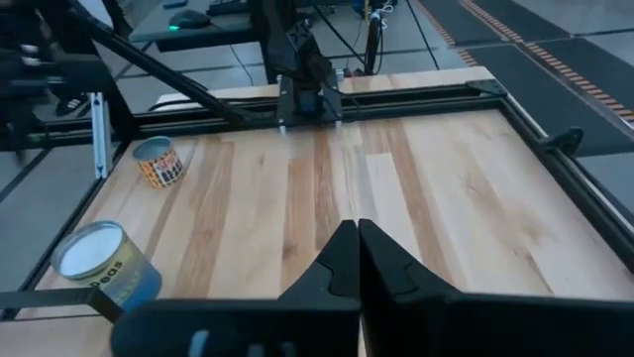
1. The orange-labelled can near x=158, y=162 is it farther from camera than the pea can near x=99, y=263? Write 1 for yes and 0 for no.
1
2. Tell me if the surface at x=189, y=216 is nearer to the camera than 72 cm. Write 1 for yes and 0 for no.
1
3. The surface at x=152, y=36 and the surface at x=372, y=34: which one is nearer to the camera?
The surface at x=152, y=36
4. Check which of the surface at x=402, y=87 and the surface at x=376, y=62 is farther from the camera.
The surface at x=376, y=62
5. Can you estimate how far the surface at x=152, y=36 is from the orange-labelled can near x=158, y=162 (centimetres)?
60.3 cm
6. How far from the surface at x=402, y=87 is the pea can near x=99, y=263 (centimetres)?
61.9 cm
